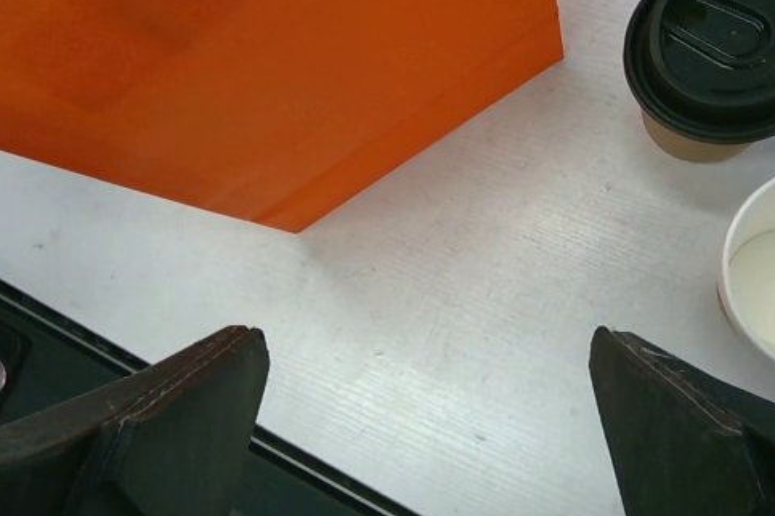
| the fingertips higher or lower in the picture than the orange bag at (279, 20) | Lower. |
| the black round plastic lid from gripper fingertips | 0.20 m. |
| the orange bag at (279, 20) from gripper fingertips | 0.13 m. |
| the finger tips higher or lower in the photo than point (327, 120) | Lower. |
